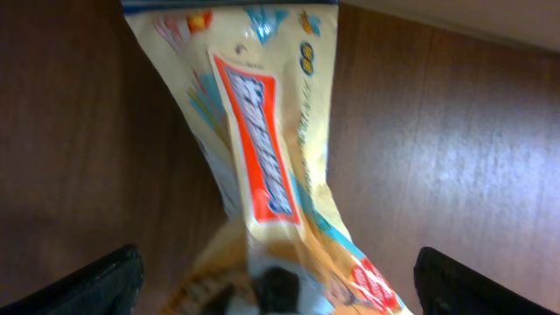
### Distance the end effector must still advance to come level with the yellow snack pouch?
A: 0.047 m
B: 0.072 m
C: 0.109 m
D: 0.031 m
B

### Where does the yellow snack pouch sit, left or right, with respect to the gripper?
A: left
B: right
A

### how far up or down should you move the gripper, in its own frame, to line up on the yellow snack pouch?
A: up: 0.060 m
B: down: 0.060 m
A

